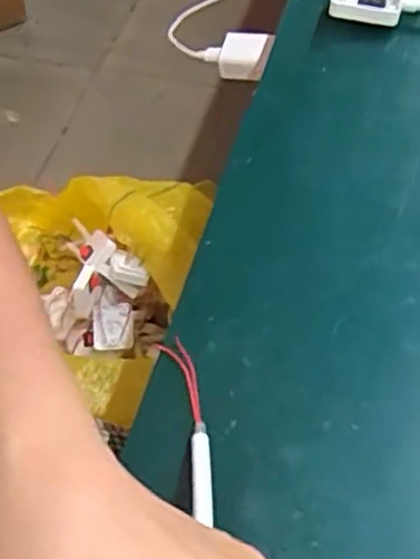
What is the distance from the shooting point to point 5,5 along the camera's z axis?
4.734 feet

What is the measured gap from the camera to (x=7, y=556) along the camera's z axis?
192mm

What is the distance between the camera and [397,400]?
33.9 cm

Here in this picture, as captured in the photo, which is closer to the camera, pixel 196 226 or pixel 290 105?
pixel 290 105

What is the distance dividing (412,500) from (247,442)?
3.00 inches

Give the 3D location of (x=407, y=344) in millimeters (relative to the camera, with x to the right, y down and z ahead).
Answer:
(98, 32, 355)

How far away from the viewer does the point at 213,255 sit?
0.396 metres

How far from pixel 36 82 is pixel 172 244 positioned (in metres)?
1.021

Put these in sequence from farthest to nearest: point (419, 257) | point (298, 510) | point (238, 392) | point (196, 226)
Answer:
point (196, 226) > point (419, 257) > point (238, 392) > point (298, 510)

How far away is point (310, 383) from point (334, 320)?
0.038 metres

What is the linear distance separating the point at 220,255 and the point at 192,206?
34.6cm

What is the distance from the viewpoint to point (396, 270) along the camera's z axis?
1.249 ft

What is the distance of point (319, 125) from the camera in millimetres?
443

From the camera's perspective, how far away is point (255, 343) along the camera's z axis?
1.194 ft

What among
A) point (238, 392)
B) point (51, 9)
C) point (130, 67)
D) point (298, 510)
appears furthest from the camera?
point (51, 9)

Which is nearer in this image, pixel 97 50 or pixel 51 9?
pixel 97 50

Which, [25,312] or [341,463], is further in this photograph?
[341,463]

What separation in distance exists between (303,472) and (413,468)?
0.049m

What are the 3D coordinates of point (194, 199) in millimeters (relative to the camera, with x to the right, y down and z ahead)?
(-16, -82, 738)

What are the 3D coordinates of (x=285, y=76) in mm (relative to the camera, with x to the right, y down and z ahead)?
(50, -133, 466)

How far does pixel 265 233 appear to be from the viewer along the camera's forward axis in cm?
39.9

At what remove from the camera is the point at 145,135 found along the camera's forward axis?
1485mm

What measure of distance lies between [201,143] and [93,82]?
10.56 inches
